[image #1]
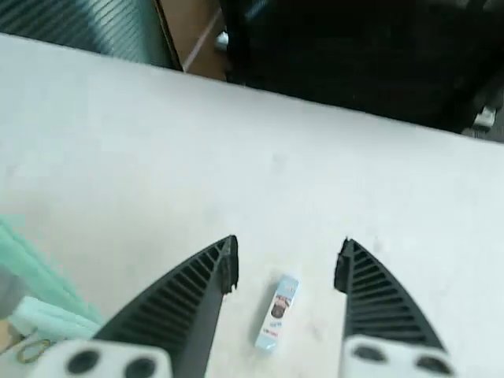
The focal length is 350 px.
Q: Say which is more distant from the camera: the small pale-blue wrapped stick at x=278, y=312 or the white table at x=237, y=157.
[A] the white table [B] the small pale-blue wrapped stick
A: A
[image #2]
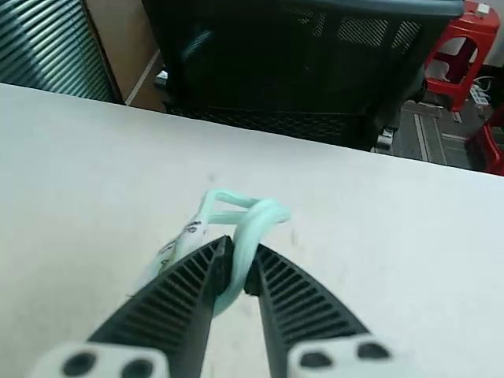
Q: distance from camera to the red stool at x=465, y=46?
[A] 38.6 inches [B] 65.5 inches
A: B
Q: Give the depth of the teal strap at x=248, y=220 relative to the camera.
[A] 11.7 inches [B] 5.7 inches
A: B
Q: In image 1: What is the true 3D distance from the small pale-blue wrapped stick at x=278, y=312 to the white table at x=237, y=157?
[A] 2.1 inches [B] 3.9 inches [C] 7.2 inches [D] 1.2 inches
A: C
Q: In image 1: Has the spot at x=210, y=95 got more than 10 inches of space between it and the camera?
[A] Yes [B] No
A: A
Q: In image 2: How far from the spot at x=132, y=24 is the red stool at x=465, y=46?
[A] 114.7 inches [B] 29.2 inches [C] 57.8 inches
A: C
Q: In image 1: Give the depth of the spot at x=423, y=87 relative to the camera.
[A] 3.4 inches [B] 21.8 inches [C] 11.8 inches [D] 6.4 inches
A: B
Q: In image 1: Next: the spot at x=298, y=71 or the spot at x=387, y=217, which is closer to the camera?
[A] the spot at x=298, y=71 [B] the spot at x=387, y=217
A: B
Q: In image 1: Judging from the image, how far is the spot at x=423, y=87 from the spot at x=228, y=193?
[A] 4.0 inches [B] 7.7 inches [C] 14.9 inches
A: C
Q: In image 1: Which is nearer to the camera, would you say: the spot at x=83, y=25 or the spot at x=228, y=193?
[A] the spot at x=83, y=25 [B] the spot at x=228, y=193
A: B
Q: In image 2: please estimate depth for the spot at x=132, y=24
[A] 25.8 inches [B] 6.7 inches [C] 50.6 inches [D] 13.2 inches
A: C
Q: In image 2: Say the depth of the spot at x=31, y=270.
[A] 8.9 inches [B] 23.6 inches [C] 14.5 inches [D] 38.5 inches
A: C
